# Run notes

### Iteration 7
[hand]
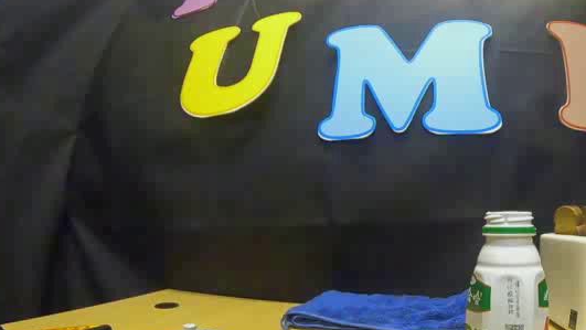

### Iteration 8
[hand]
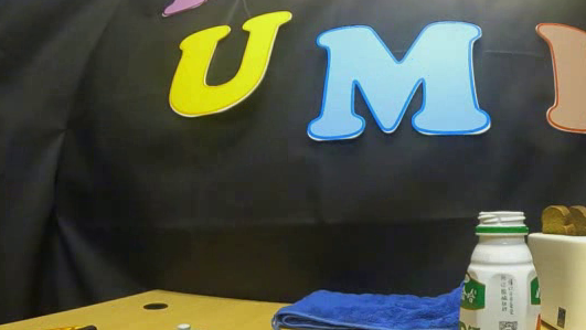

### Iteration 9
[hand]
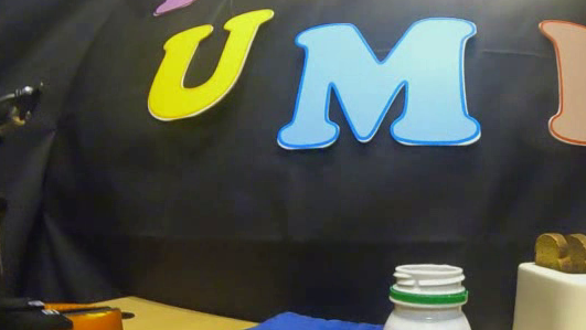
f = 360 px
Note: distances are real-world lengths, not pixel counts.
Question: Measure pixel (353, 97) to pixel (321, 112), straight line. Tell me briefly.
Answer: Estimated: 6.3 centimeters.

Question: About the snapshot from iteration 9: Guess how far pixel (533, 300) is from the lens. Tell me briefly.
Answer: The depth is 33.4 centimeters.

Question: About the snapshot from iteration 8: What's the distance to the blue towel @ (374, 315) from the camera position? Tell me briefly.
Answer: It's 48.2 centimeters away.

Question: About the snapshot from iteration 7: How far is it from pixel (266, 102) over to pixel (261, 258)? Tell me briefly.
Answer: Roughly 38.0 centimeters in a straight line.

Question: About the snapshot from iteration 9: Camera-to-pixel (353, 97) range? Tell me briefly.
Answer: About 61.8 centimeters from the camera.

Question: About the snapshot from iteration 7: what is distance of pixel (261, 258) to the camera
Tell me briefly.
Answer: Somewhere near 73.4 centimeters.

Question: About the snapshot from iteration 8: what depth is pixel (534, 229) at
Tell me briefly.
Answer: Close to 53.4 centimeters.

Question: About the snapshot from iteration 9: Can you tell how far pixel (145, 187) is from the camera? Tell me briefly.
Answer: 77.8 centimeters, roughly.

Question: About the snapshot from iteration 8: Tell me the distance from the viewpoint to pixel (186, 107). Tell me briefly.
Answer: Pixel (186, 107) sits about 84.3 centimeters away.

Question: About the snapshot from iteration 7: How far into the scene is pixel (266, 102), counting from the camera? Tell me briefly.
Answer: 77.9 centimeters from the camera.

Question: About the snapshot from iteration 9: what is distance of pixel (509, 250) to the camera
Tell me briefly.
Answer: Around 46.9 centimeters.

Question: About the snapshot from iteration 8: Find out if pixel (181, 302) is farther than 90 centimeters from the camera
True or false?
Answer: false

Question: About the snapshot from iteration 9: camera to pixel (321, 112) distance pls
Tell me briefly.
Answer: Roughly 63.4 centimeters from the viewpoint.

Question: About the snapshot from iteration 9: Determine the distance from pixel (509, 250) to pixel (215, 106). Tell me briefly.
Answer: The distance is about 65.8 centimeters.

